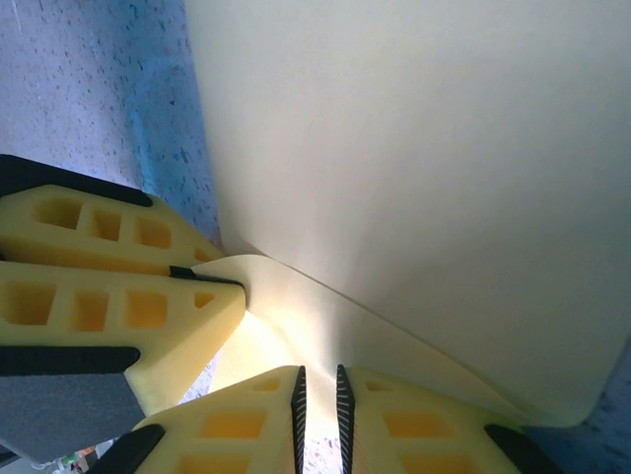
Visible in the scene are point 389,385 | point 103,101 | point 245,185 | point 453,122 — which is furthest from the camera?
point 103,101

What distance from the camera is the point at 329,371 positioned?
0.316 ft

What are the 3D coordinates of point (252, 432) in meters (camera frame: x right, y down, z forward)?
(-0.012, 0.035, 0.071)

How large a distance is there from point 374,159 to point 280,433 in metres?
0.05

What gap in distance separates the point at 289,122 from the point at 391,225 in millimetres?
32

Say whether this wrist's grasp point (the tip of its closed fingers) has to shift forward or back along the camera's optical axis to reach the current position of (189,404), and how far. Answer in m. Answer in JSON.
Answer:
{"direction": "back", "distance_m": 0.024}

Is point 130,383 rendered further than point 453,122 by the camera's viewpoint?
Yes

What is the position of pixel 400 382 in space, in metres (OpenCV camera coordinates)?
(0.017, 0.029, 0.078)

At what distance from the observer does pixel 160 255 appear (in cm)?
10.2

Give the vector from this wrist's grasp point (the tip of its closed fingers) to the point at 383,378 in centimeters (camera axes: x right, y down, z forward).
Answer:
(1.2, -0.6, -1.3)

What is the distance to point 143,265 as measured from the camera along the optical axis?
98mm

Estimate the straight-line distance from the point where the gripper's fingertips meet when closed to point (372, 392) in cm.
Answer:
2.2

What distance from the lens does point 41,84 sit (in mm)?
226

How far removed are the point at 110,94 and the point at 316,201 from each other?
117mm

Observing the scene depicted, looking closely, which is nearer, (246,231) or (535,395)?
(535,395)

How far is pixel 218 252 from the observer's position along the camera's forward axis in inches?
4.53

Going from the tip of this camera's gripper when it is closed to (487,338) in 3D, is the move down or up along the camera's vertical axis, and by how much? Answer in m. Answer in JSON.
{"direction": "up", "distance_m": 0.019}

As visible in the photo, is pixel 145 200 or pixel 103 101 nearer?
pixel 145 200

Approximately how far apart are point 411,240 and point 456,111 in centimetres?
2.3

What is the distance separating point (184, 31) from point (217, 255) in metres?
0.06

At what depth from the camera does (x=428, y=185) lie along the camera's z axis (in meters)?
0.06

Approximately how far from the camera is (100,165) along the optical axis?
190 millimetres

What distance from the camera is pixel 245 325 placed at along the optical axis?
120 mm

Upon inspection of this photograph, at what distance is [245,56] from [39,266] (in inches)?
2.53

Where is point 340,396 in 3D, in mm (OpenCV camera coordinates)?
(5, 32, 80)

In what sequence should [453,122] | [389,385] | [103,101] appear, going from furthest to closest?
[103,101] → [389,385] → [453,122]

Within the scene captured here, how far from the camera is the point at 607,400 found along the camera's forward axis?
53mm
